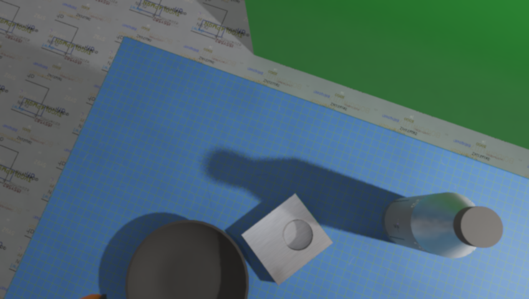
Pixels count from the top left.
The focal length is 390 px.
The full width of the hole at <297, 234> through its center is 3.5 cm.
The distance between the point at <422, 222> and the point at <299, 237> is 16.1 cm.
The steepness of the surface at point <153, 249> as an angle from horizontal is 44°.
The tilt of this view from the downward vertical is 10°.
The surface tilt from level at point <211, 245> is 28°.
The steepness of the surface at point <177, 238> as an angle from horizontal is 36°.
